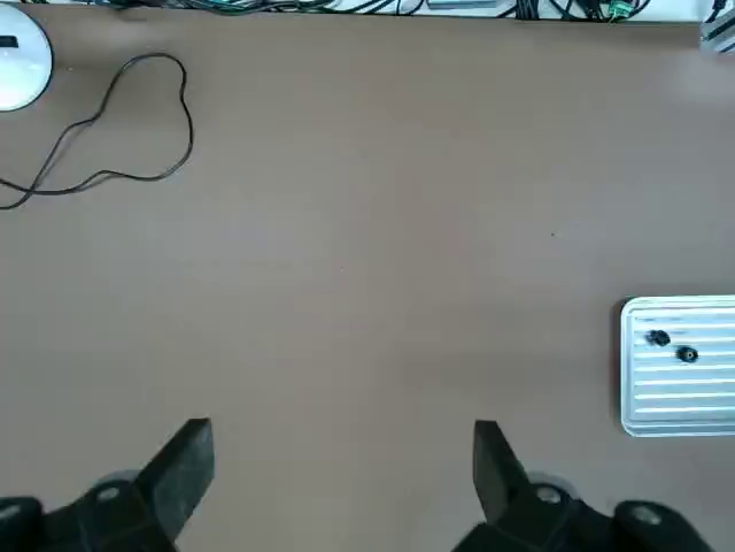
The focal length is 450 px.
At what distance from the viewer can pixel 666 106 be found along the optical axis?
0.627 meters

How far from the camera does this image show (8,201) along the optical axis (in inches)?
24.47

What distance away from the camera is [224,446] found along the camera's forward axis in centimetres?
63.3

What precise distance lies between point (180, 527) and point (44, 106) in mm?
718

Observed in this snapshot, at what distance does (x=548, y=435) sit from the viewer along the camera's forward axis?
2.091 ft

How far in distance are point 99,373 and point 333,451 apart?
0.351 metres

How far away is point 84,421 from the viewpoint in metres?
0.630

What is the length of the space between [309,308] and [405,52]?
0.384 m

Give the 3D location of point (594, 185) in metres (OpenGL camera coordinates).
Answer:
(0.319, 0.137, -0.629)

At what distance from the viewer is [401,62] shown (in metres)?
0.622

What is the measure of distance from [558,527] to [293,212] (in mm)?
578

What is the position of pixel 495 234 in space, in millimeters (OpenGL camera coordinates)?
(178, 68, -629)

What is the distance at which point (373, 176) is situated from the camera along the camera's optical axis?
24.62 inches

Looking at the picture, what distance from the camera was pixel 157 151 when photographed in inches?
24.49

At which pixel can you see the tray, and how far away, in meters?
[678,403], 0.634 meters
